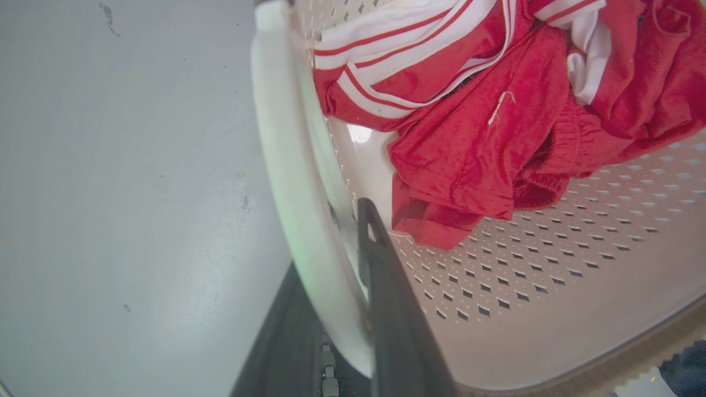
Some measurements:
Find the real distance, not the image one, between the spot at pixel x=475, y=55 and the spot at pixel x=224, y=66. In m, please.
0.315 metres.
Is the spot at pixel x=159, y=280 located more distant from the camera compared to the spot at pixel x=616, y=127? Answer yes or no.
Yes.
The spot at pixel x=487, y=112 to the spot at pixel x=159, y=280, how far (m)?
0.498 metres.
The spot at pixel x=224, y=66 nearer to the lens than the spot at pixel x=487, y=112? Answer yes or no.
No.
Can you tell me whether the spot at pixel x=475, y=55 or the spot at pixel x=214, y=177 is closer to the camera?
The spot at pixel x=475, y=55.
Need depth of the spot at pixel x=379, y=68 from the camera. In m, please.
0.236 metres.
